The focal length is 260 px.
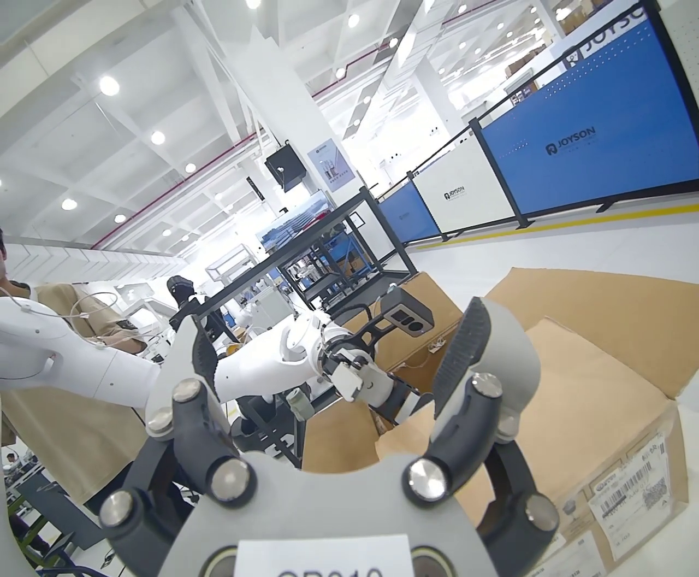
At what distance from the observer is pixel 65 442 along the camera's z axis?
0.666m

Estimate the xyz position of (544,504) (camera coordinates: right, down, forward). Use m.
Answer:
(0.052, 0.055, 0.062)

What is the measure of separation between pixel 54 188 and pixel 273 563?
551.3 centimetres

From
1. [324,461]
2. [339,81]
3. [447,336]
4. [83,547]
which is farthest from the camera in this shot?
[339,81]

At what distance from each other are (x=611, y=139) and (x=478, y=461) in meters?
2.543

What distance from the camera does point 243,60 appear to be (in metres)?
3.365

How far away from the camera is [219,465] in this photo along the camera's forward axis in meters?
0.061

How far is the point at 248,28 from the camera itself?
129.72 inches

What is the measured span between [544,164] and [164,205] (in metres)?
5.724

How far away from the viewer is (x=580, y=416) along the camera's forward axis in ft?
0.731

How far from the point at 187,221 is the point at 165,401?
248.60 inches

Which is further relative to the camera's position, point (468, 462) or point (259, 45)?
point (259, 45)

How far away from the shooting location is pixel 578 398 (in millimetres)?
235

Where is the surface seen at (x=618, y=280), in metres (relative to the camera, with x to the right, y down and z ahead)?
(0.318, -0.009, 0.278)

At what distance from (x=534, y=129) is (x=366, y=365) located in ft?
8.567

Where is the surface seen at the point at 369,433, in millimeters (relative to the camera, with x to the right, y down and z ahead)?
(38, 200, 361)

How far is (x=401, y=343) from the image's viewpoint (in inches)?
19.05

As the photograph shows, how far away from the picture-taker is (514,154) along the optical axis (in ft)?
7.258

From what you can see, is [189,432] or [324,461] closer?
[189,432]

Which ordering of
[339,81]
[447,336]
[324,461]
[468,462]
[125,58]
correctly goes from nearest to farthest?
[468,462], [324,461], [447,336], [125,58], [339,81]

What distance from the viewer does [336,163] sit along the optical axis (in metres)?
3.585

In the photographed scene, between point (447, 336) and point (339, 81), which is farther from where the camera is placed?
point (339, 81)

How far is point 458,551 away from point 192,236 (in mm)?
6376
